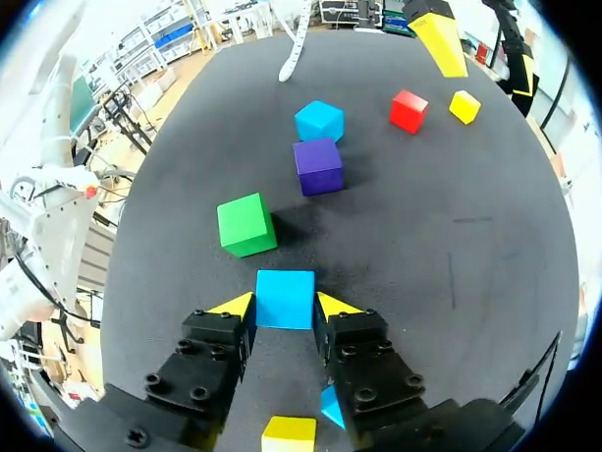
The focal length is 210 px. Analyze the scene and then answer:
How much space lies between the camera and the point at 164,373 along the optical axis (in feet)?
0.14

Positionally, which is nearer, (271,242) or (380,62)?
(271,242)

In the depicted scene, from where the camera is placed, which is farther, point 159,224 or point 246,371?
point 159,224

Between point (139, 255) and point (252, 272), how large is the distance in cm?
12.3

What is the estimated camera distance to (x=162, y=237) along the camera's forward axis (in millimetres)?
160

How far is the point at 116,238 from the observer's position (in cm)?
16.8

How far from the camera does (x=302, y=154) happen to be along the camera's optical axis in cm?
13.7

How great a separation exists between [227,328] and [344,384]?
1.68 inches

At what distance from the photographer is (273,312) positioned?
96mm

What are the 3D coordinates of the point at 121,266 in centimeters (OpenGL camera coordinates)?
(-18.7, -4.5, -15.3)

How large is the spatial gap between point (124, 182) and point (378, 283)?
6.665 ft

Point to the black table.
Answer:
(463, 257)

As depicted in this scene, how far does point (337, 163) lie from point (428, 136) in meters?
0.13

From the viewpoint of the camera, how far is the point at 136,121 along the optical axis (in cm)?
173.6

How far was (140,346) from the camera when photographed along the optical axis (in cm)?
12.1

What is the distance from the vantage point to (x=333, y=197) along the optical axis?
6.11 inches

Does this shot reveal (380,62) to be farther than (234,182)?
Yes

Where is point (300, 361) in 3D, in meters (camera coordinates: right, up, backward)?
(0.000, -0.088, -0.114)
